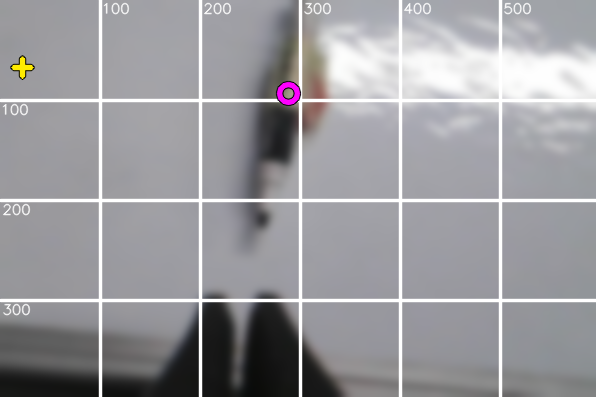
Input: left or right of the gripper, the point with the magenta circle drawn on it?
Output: right
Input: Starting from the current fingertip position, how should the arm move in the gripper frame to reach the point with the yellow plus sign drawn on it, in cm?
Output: left: 10.7 centimetres, up: 0.1 centimetres and forward: 22.3 centimetres
